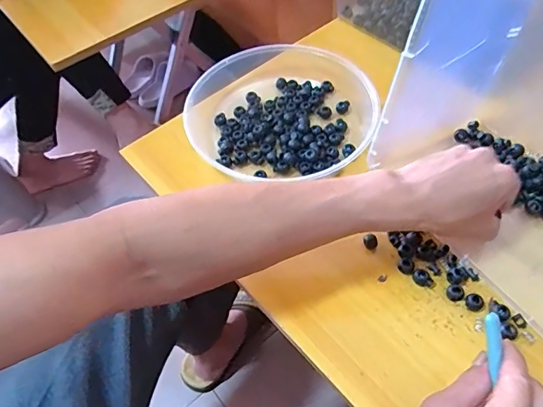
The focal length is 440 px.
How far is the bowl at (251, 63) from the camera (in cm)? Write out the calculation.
Edge pixels: (182, 111), (380, 111)
Physical size ≈ 24.8 cm
Size in pixels = 380 − 182 = 198 px
Distance = focal length × physical size / size in pixels = 440 × 24.8 / 198 = 55.1 cm
